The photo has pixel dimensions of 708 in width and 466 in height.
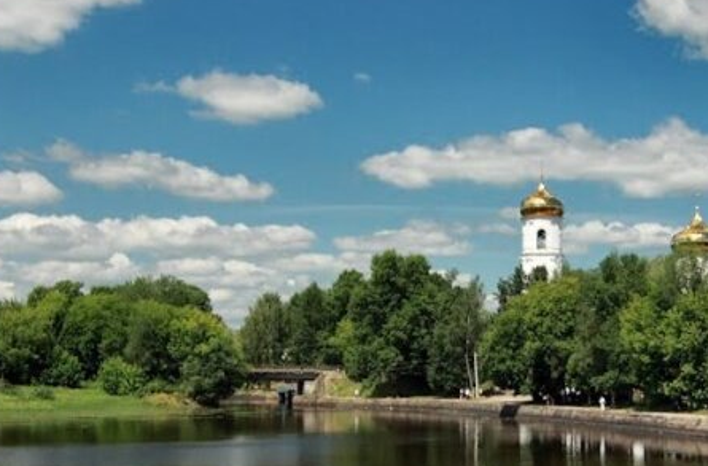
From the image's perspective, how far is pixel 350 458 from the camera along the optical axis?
5696 centimetres

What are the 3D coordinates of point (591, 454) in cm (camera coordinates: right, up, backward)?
(1241, -1160, -5875)

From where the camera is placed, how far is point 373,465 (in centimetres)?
5357

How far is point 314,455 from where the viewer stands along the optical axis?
5909 cm

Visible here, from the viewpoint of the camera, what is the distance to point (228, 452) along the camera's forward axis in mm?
61788

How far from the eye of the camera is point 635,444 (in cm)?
6469

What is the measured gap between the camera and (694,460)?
53853 mm

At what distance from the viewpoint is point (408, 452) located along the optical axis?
61.0 metres

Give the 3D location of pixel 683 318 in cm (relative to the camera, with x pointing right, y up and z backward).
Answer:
(2260, -588, -7665)

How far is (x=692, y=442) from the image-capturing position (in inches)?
2517

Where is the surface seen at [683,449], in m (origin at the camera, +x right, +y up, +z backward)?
(17.85, -11.74, -60.28)

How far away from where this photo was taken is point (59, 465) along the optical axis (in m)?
53.1

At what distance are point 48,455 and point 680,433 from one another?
36.4m
